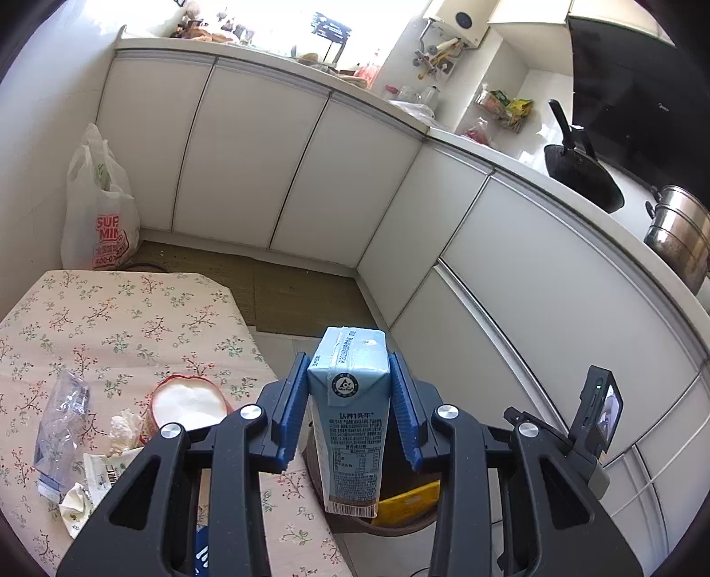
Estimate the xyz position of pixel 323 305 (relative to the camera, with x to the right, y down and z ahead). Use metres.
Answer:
(-0.103, 0.045, 1.055)

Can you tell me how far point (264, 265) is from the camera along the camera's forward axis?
1090 mm

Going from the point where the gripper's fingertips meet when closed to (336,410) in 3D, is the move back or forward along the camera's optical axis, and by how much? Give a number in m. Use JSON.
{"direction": "back", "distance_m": 0.020}

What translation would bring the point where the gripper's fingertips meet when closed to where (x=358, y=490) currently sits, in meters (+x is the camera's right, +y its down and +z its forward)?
(0.006, 0.084, 0.004)

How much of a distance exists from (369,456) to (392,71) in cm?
163.4

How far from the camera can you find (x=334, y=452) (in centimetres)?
12.1

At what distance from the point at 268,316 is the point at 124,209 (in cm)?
61.8

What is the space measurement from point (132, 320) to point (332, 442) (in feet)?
1.418

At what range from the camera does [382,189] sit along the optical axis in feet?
3.321

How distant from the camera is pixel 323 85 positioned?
2.266 ft

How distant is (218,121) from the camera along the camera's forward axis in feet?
2.189

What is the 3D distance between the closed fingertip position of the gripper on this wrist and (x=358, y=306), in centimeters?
102.3

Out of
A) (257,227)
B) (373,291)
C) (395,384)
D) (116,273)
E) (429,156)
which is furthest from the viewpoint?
(373,291)

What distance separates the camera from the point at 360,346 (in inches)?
4.83

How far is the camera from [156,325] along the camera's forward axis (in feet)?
1.238

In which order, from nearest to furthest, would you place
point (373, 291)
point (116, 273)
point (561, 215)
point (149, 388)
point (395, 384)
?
point (395, 384), point (149, 388), point (116, 273), point (561, 215), point (373, 291)

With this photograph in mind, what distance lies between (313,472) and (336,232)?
0.922 metres

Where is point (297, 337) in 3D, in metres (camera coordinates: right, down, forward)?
(-0.170, 0.143, 0.871)

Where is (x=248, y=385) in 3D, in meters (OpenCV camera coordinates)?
(-0.157, 0.141, 0.385)

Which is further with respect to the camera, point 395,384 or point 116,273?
point 116,273

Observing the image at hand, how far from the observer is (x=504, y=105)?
0.968 metres

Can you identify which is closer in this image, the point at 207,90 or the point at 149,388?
the point at 149,388

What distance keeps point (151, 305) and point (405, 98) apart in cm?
140.5

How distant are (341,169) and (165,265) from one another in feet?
2.387

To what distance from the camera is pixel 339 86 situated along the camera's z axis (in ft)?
2.277

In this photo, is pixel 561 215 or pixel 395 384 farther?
pixel 561 215

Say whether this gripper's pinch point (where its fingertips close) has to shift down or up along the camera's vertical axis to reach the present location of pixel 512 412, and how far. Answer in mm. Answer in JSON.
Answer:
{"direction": "down", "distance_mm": 94}
